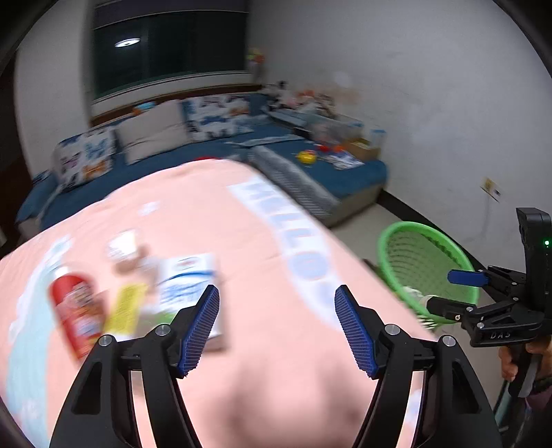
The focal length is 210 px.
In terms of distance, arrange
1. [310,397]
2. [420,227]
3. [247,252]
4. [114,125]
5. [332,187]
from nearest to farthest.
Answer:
1. [310,397]
2. [247,252]
3. [420,227]
4. [332,187]
5. [114,125]

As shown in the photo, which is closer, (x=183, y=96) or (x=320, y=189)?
(x=320, y=189)

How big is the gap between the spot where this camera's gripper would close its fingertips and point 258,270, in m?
0.158

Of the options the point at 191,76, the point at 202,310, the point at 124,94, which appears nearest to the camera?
the point at 202,310

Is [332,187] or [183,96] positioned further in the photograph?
[183,96]

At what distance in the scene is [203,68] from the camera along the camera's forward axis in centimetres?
200.2

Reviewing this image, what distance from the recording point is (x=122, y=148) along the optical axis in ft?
4.464

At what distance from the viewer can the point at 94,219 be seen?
13.49 inches

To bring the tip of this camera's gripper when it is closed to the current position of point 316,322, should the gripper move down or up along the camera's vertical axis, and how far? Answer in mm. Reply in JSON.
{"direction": "down", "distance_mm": 68}

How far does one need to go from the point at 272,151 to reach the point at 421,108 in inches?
44.58

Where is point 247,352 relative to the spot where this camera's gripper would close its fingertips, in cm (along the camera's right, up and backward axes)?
(-3.0, -9.2, -7.1)

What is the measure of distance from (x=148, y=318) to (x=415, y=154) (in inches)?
65.63

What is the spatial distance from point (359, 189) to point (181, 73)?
8.248 ft

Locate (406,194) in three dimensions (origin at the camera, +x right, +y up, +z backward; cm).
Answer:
(101.5, 30.8, -139.9)

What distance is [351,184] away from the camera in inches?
46.62

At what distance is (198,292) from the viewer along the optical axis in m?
0.204

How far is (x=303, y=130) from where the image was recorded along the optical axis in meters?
1.636

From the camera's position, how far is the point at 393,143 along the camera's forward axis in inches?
51.72

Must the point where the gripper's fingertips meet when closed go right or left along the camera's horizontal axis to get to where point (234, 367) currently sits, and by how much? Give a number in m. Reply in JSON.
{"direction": "left", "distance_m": 0.042}

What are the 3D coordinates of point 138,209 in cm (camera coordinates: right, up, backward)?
(-28.3, 5.2, -37.3)

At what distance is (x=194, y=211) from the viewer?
37.5cm

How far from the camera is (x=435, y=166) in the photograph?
110.9 centimetres

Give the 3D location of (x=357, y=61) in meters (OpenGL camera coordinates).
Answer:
(0.658, 1.384, -1.178)

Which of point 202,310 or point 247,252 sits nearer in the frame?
point 202,310

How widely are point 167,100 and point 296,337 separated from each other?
2393 millimetres

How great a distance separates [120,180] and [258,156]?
100.8 centimetres

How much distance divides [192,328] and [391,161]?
5.658 feet
